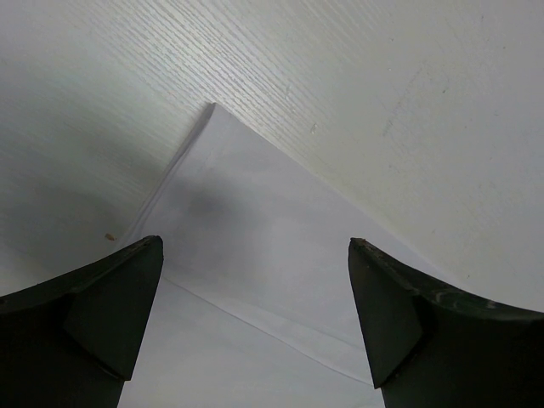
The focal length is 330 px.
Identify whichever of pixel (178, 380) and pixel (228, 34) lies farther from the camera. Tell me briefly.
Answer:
Of the two, pixel (178, 380) and pixel (228, 34), the farther is pixel (178, 380).
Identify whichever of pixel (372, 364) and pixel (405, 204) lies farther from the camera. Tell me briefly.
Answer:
Of the two, pixel (372, 364) and pixel (405, 204), the farther is pixel (405, 204).
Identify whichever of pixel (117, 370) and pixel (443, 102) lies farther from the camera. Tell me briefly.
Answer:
Of the two, pixel (117, 370) and pixel (443, 102), the farther is pixel (443, 102).
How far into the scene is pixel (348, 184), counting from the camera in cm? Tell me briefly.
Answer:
Pixel (348, 184) sits 26.1 centimetres from the camera.
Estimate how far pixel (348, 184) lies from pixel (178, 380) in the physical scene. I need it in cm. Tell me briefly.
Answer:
The real-world distance between pixel (178, 380) and pixel (348, 184) is approximately 20.4 centimetres.
